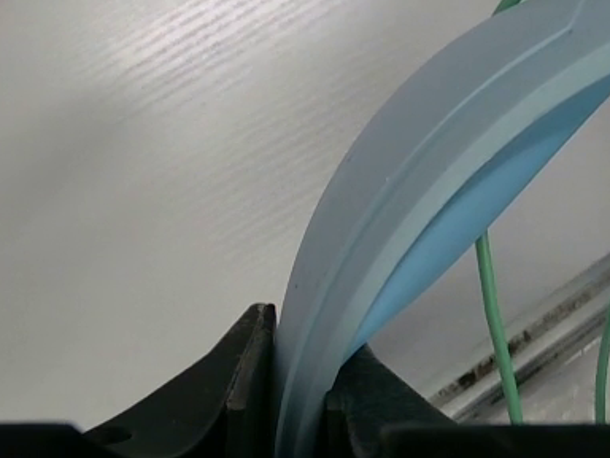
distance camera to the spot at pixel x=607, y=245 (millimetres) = 328
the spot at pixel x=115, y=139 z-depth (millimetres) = 296
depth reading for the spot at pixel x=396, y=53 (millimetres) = 314
